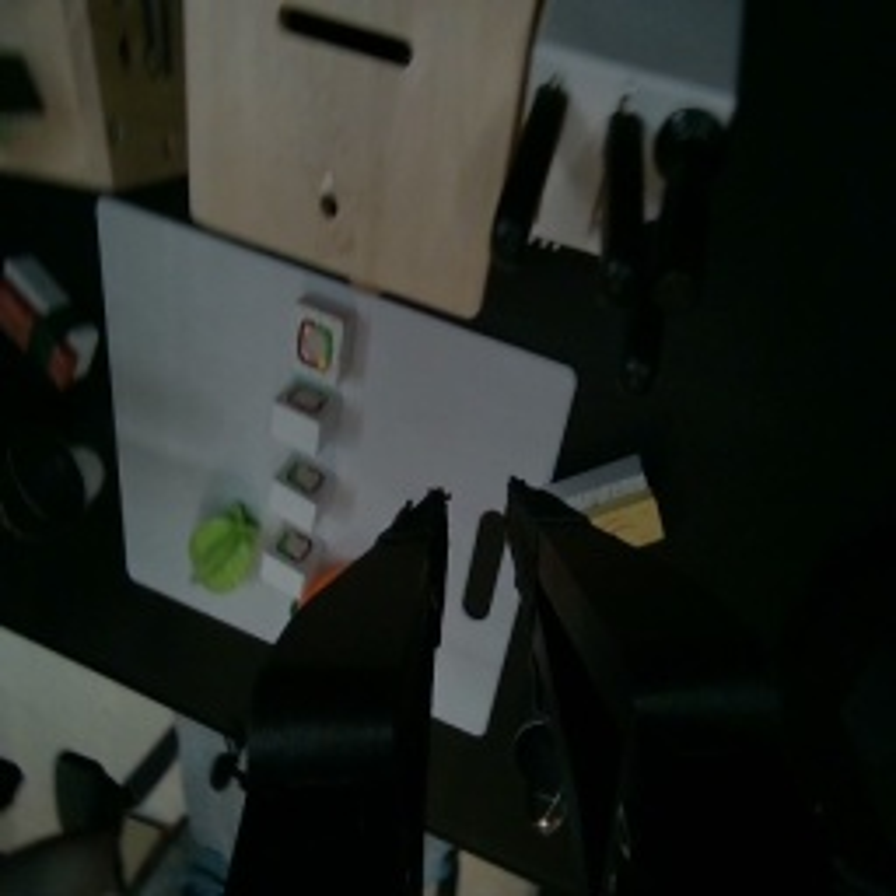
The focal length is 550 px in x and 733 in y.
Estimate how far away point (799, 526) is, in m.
0.36
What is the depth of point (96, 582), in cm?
55.2
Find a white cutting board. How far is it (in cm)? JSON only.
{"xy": [201, 323], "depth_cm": 41.2}
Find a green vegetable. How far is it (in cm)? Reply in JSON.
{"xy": [225, 547], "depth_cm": 43.7}
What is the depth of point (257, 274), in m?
0.39
